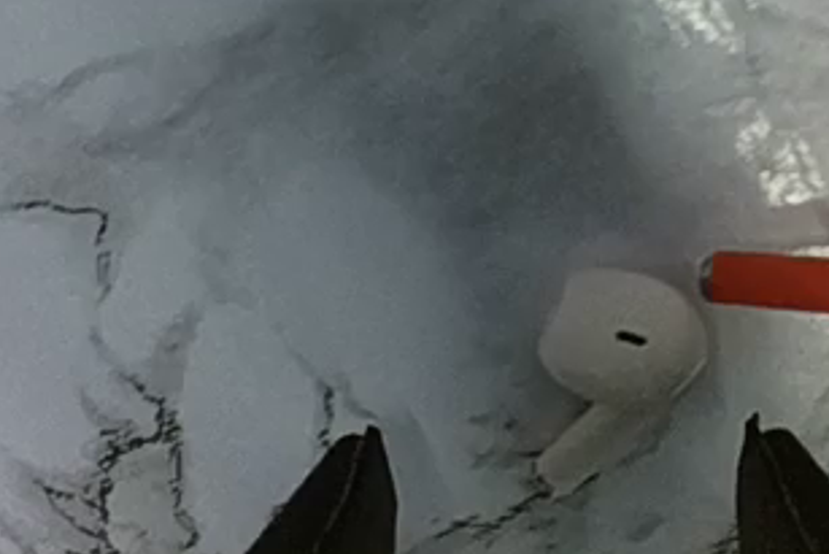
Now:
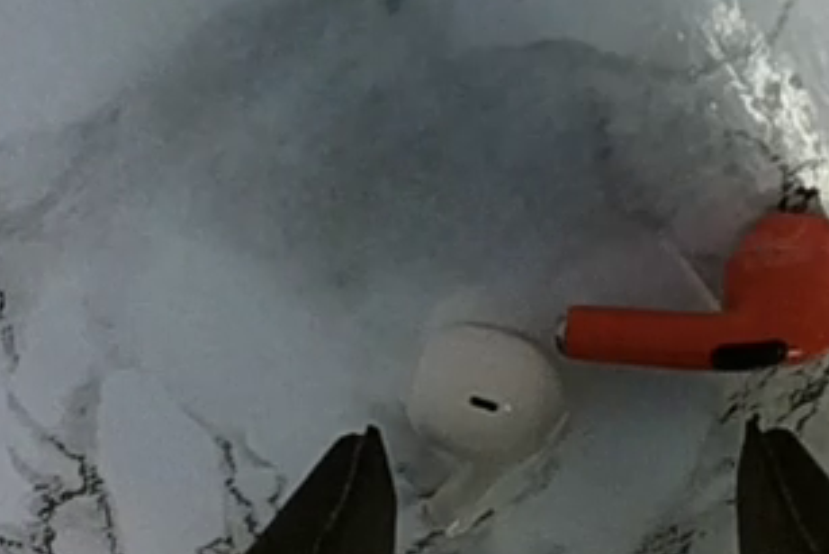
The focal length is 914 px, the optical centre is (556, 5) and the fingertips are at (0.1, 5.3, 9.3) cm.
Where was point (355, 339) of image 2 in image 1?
[488, 279]
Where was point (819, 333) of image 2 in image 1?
out of view
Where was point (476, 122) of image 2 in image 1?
[637, 65]
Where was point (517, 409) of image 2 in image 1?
[662, 346]
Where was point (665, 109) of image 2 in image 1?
[814, 66]
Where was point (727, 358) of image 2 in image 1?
out of view
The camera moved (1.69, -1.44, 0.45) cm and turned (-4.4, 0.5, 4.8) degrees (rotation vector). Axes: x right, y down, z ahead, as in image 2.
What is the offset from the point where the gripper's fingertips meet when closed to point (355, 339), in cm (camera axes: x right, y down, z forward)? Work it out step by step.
In image 1: (488, 279)
Lens distortion: too large to triangulate
Depth ≈ 10.1 cm
Right of the camera ≈ -2.4 cm
Down from the camera ≈ 3.9 cm
Offset = (right, down, depth) - fingertips = (-2.4, 3.9, 10.1) - (0.1, 5.3, 9.3) = (-2.5, -1.4, 0.8) cm
Between the fingers? maybe
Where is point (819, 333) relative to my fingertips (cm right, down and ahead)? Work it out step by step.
In image 1: out of view, so can't triangulate
Depth ≈ 8.6 cm
Right of the camera ≈ 2.7 cm
Down from the camera ≈ 3.3 cm
Offset = (right, down, depth) - fingertips = (2.7, 3.3, 8.6) - (0.1, 5.3, 9.3) = (2.6, -2.0, -0.7) cm
Between the fingers? no
